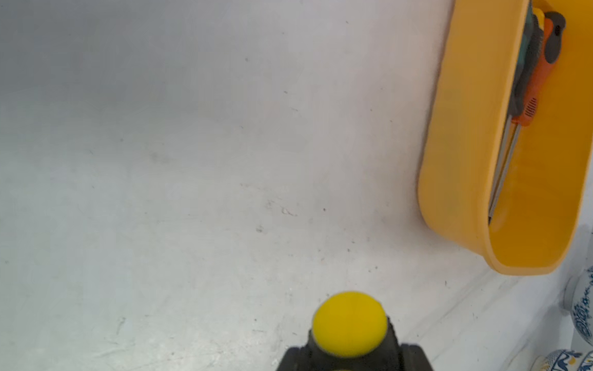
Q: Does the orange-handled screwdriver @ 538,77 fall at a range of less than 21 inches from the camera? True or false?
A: true
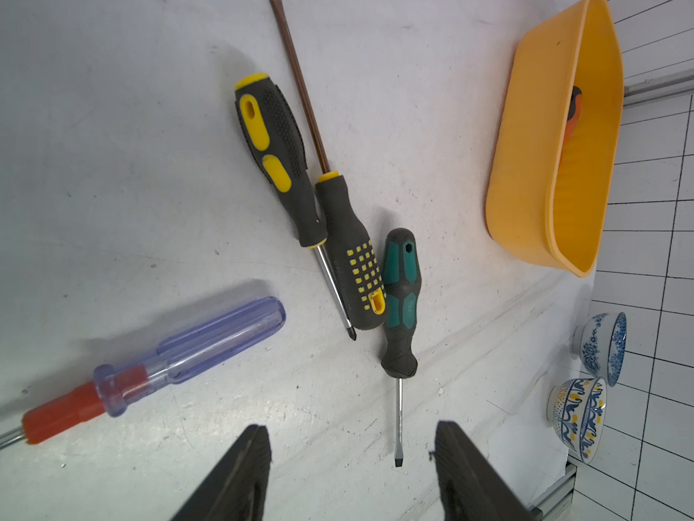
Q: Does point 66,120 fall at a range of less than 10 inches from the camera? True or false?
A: true
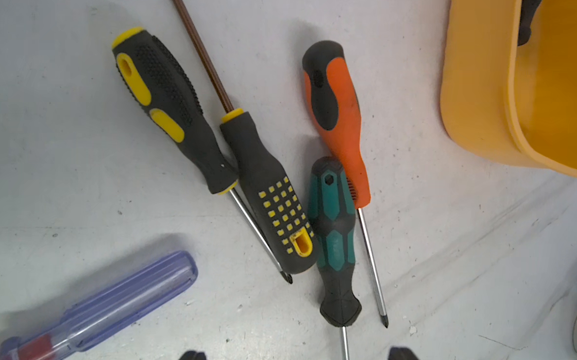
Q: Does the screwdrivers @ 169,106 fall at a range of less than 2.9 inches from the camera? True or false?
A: false
